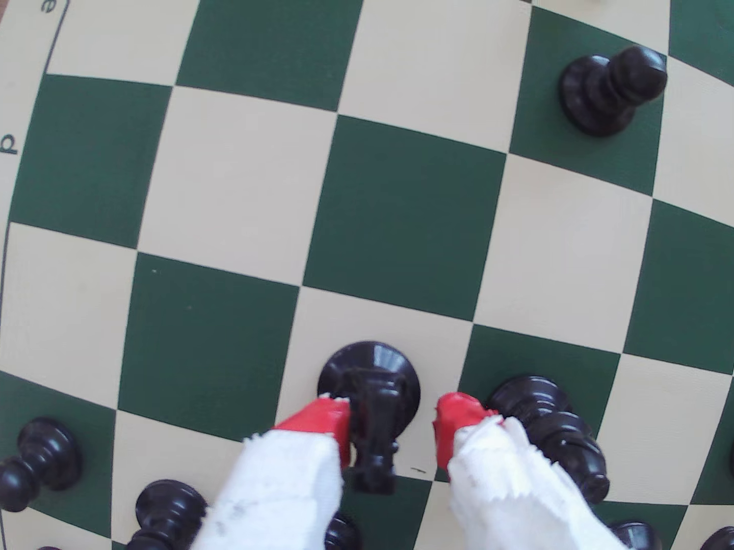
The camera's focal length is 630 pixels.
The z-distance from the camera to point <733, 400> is 13.7 centimetres.
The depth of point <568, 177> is 13.1 centimetres.
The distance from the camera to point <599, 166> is 13.1 centimetres.
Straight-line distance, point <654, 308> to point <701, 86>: 5.8 centimetres.
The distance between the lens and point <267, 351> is 13.1 centimetres.
